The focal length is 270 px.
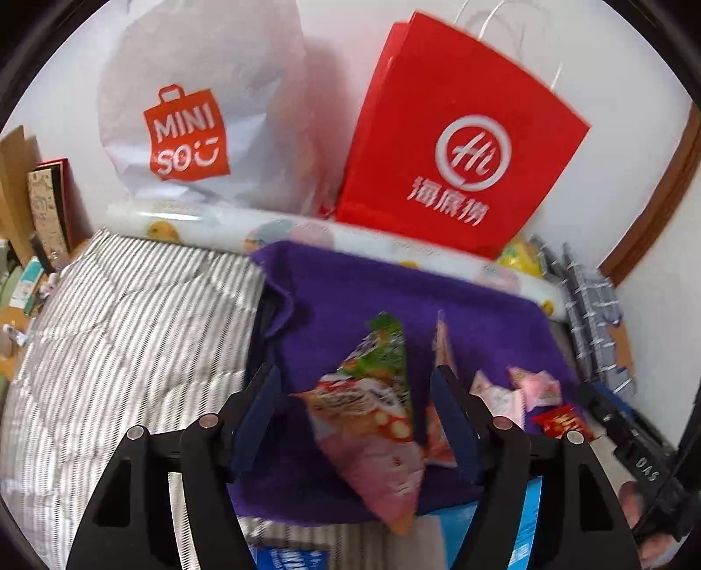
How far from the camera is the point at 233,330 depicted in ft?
0.639

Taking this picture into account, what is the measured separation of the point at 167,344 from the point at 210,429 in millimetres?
141

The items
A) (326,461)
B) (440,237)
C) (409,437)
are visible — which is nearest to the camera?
(409,437)

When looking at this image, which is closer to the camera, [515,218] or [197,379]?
[197,379]

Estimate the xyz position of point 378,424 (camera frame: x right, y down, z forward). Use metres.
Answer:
(0.011, 0.060, 0.119)

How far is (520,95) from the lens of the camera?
169mm

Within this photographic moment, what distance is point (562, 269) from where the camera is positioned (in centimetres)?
36.4

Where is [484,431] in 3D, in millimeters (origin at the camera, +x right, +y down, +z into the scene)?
(40, 41, 70)

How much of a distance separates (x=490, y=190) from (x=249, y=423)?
12.03 inches

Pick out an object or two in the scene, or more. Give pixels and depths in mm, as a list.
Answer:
- white MINISO bag (193, 110): 151 mm
- purple towel (351, 290): 247 mm

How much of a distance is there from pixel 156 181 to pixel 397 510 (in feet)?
1.069

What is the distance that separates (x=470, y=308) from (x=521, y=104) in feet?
0.763

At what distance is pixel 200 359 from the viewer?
0.555 ft

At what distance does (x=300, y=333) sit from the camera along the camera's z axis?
0.205 meters

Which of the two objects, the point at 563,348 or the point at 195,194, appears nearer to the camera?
the point at 195,194

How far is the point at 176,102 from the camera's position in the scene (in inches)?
5.54

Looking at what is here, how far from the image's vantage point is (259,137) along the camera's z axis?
0.605ft

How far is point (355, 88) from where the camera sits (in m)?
0.260
